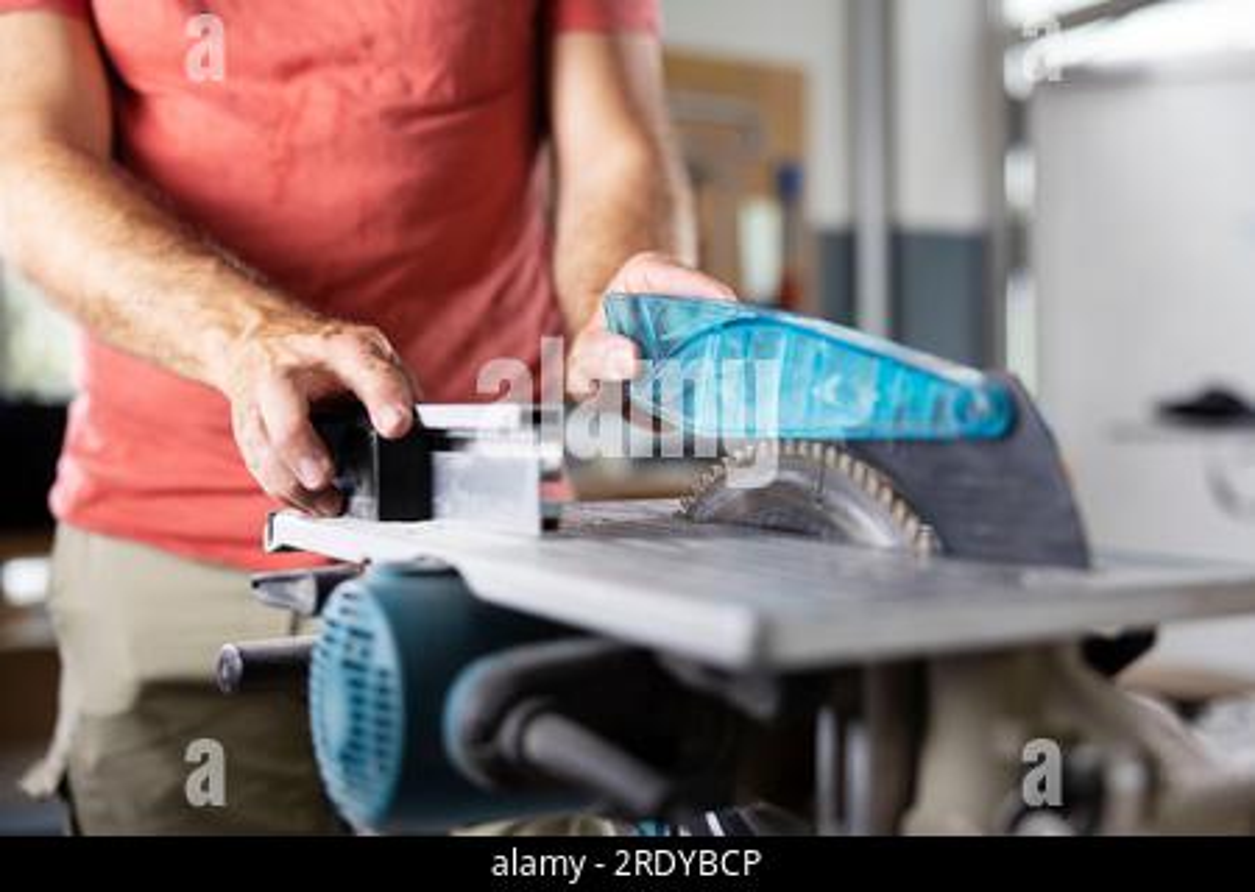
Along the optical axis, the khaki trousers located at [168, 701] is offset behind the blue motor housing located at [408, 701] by 69 cm.
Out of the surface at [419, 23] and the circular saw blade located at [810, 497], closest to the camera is the circular saw blade located at [810, 497].
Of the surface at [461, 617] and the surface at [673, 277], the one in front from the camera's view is the surface at [461, 617].
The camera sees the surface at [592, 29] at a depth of 200 cm.
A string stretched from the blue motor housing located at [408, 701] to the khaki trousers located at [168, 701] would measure 74 cm.
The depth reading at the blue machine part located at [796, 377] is 131 cm.
